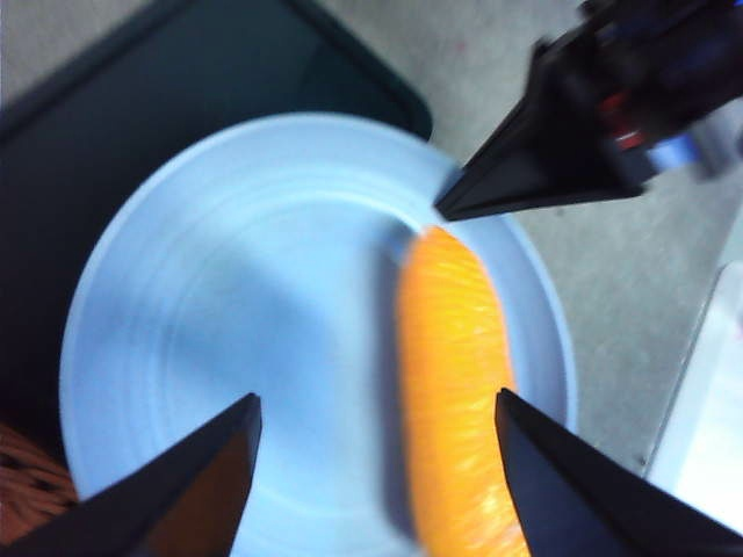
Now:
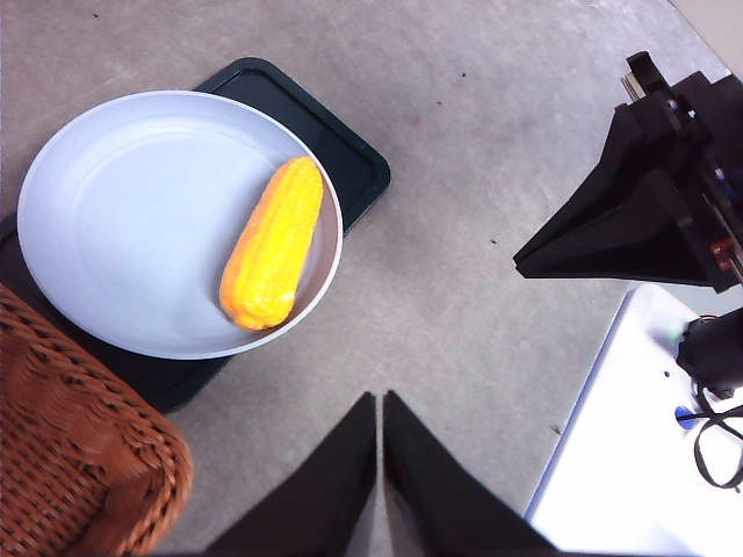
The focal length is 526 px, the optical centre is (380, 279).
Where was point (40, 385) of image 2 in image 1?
out of view
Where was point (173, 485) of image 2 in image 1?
out of view
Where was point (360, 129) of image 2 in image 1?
[389, 56]
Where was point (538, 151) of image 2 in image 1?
hidden
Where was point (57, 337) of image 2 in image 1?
out of view
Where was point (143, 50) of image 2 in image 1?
out of view
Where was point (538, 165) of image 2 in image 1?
hidden
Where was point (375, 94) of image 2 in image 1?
[408, 7]
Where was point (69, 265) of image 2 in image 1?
out of view
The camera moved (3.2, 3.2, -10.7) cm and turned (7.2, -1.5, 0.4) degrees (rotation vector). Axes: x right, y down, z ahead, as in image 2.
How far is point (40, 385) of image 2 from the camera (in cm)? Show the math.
Same point in image 1: out of view, so can't triangulate
Depth by eye: about 28.3 cm
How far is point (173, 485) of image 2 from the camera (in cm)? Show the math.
Same point in image 1: out of view, so can't triangulate
Depth by eye: about 26.2 cm
